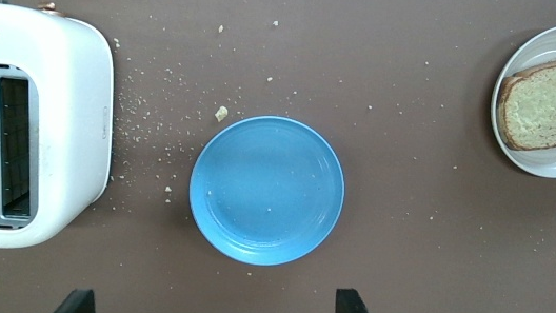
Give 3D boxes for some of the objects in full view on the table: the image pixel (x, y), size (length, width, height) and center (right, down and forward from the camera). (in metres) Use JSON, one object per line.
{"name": "blue plate", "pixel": [266, 190], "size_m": [0.193, 0.192, 0.019], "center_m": [-0.015, 0.045, 0.538]}

